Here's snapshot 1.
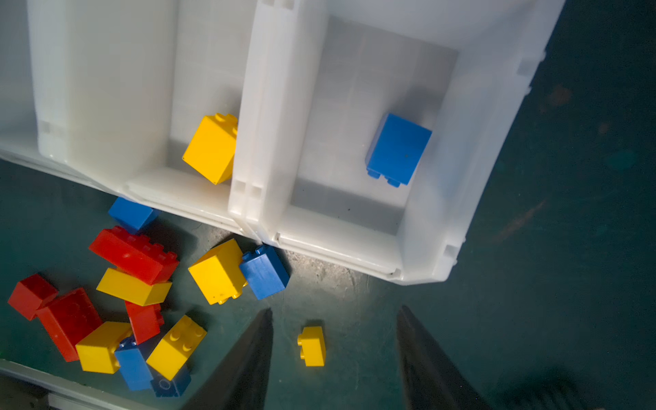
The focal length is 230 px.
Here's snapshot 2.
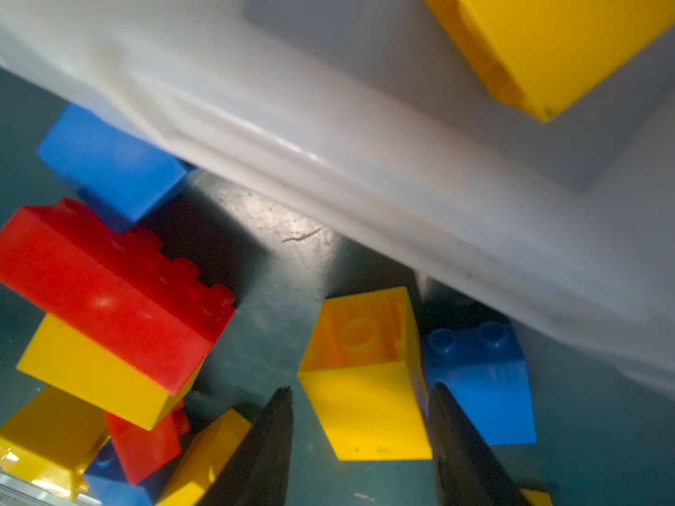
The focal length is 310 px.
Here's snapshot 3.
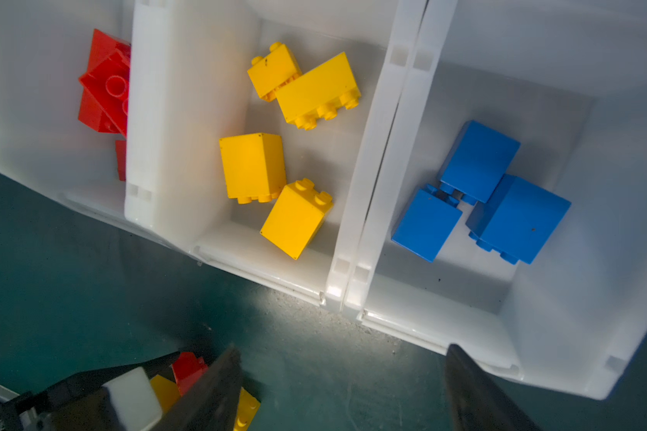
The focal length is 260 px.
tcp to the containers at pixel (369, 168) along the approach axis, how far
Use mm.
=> Approx. 50 mm.
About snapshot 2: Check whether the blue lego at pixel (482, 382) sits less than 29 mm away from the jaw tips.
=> nope
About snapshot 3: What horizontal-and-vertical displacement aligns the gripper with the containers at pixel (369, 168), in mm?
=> Translate 16 mm to the right and 53 mm up.
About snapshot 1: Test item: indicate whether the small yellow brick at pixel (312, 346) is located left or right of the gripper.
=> For the small yellow brick at pixel (312, 346), it's left.
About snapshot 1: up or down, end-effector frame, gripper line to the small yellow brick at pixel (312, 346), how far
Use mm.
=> The small yellow brick at pixel (312, 346) is 146 mm down.
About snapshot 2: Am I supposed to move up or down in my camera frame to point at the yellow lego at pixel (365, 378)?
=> Direction: up.
